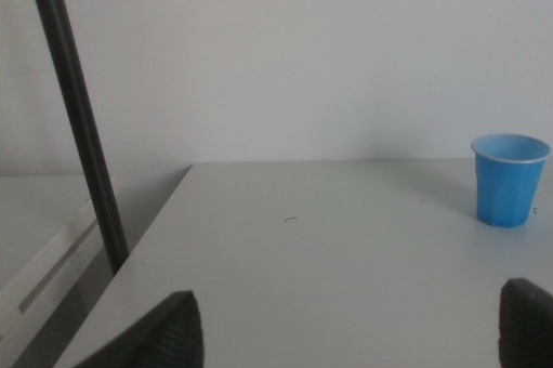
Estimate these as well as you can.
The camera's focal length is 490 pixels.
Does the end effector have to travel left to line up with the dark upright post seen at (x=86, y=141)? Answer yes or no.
Yes.
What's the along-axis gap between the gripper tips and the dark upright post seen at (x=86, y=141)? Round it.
~31cm.
